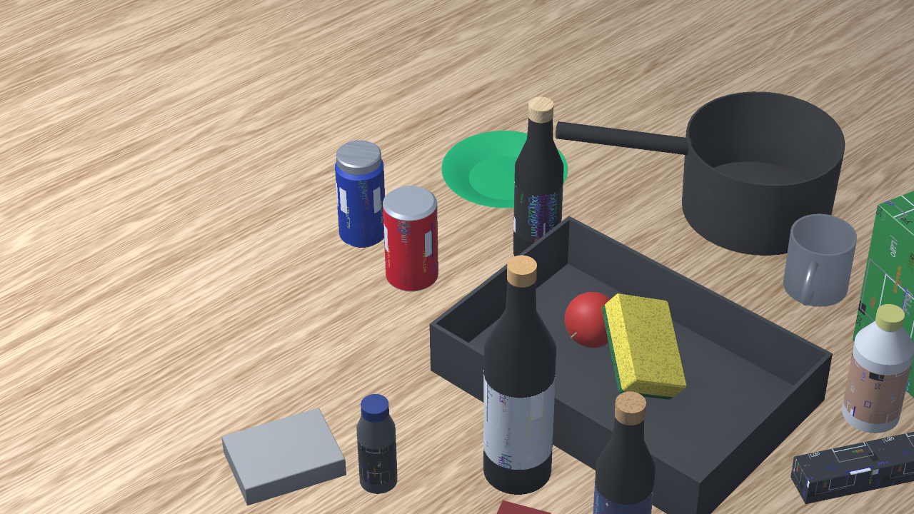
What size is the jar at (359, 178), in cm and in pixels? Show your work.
Physical span ≈ 14.0 cm
Edges: (358, 140), (362, 247)
Apparent span = sqrt((362 - 358)^2 + (247 - 140)^2) = 107 px
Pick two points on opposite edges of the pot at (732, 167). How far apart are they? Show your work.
Physical span ≈ 35.9 cm
Edges: (555, 132), (836, 188)
Apparent span = sqrt((836 - 555)^2 + (188 - 132)^2) = 287 px
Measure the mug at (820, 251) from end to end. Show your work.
Physical span ≈ 11.5 cm
Edges: (813, 305), (826, 214)
Apparent span = sqrt((826 - 813)^2 + (305 - 214)^2) = 92 px
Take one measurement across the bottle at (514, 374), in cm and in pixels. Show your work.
Physical span ≈ 7.4 cm
Edges: (484, 374), (555, 375)
Apparent span = sqrt((555 - 484)^2 + (375 - 374)^2) = 71 px
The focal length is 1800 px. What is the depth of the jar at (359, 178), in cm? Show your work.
Depth = focal length * physical span / apparent span = 1800 * 14.0 / 107 = 235.5 cm
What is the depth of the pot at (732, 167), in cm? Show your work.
Depth = focal length * physical span / apparent span = 1800 * 35.9 / 287 = 225.2 cm
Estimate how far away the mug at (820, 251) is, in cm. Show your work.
Depth = focal length * physical span / apparent span = 1800 * 11.5 / 92 = 225.0 cm
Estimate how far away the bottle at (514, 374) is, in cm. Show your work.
Depth = focal length * physical span / apparent span = 1800 * 7.4 / 71 = 187.6 cm
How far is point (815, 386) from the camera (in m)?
2.047
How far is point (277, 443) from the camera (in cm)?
200.9
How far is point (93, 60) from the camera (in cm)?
263.4
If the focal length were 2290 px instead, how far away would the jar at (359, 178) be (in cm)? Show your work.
Depth = focal length * physical span / apparent span = 2290 * 14.0 / 107 = 299.6 cm
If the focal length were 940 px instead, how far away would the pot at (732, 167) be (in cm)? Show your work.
Depth = focal length * physical span / apparent span = 940 * 35.9 / 287 = 117.6 cm
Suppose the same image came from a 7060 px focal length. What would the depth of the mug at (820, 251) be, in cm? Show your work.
Depth = focal length * physical span / apparent span = 7060 * 11.5 / 92 = 882.5 cm
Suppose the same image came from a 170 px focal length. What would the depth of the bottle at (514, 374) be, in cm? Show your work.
Depth = focal length * physical span / apparent span = 170 * 7.4 / 71 = 17.7 cm
